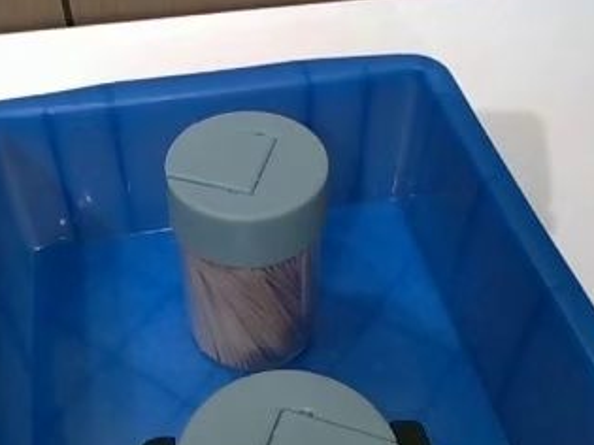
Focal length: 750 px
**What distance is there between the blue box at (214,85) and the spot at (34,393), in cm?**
12.5 cm

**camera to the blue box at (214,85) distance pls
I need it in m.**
0.267 m

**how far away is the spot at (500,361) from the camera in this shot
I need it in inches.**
9.6 in

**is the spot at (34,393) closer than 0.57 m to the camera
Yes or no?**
yes

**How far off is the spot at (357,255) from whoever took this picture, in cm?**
30.4 cm

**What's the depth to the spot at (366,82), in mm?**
279 mm

